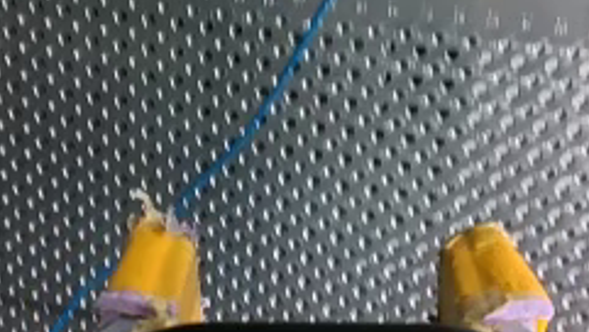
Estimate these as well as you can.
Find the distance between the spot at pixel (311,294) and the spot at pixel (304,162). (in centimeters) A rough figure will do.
10 centimeters
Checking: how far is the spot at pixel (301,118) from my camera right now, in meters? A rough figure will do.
0.49 meters
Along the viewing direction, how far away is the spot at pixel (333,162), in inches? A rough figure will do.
19 inches
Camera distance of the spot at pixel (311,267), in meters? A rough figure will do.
0.53 meters
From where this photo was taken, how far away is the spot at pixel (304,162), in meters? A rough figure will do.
0.50 meters
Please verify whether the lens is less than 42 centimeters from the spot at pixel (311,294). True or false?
false
